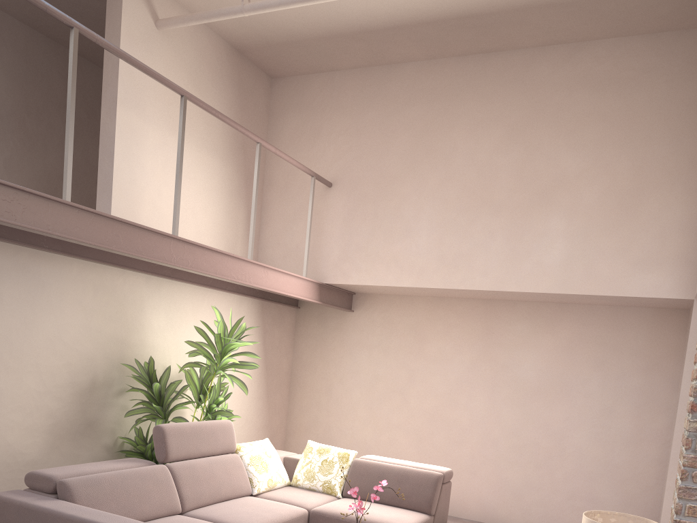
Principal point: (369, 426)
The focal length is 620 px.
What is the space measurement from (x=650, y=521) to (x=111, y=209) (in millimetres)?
4340

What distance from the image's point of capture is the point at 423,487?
484 centimetres

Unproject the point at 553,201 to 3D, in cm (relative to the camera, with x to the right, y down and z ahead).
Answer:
(155, -189, 519)

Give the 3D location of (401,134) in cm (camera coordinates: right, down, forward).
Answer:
(30, -271, 573)

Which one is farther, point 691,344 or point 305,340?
point 305,340

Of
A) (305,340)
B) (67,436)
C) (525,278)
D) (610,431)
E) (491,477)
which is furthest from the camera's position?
(305,340)

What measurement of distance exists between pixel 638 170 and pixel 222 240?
3.70 m

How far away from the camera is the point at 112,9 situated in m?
4.62

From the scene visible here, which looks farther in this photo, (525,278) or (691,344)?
(525,278)

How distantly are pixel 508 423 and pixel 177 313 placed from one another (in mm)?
3285

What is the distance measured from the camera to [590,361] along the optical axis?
5.77 meters

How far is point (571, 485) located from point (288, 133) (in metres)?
4.48

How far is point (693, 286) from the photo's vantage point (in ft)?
15.7

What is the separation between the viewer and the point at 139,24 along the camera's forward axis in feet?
15.6

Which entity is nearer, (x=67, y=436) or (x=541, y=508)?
(x=67, y=436)

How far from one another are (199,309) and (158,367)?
0.71 metres

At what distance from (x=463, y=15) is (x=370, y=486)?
377 cm

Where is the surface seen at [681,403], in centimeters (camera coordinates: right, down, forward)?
(242, -18, 479)

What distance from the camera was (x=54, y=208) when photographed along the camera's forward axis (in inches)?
135

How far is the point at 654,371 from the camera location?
5.55 meters

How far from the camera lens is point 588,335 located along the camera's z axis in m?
5.77

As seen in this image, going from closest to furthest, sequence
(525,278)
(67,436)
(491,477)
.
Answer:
1. (67,436)
2. (525,278)
3. (491,477)

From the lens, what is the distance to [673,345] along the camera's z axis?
5.47 metres
